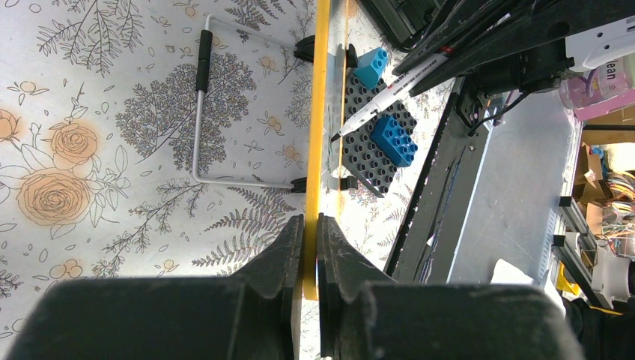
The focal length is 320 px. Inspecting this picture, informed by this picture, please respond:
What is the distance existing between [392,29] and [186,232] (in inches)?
13.92

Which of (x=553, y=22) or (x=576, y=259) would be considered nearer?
(x=553, y=22)

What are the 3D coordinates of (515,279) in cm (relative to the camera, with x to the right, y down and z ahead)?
(39.2, 19.1, 63.6)

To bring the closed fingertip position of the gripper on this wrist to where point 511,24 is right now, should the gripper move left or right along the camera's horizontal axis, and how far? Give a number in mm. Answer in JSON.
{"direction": "right", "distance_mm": 94}

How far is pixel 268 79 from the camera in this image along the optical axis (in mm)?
326

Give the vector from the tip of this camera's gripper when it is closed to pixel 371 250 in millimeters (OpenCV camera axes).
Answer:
(68, 66, 259)

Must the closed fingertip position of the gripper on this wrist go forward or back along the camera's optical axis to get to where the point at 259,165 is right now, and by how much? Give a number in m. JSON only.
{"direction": "forward", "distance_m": 0.169}

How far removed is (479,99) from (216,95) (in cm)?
47.2

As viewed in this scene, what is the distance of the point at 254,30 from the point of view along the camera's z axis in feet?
1.037

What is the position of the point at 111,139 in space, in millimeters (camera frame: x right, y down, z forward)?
(-159, -34, 244)

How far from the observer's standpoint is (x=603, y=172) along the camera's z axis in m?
2.664

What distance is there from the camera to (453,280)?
1.689 feet

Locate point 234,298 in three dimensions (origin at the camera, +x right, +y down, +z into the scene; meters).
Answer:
(-0.009, 0.013, 0.035)

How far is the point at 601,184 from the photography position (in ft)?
8.615

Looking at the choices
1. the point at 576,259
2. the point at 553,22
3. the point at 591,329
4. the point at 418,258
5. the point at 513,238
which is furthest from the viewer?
the point at 591,329

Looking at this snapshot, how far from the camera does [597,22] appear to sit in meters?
0.135

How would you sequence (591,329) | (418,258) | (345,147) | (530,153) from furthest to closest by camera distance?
(591,329) > (530,153) > (418,258) > (345,147)

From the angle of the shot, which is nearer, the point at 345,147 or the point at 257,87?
the point at 257,87

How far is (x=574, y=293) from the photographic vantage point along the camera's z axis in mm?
923

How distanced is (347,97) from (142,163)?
22.9 centimetres

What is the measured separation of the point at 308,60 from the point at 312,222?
0.268 meters

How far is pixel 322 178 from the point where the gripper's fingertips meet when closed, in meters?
0.022

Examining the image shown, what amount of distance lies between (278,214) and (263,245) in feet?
0.113

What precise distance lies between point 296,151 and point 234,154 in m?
0.069

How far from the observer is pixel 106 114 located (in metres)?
0.243

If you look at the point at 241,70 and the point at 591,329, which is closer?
the point at 241,70

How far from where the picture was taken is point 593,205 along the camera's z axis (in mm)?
2583
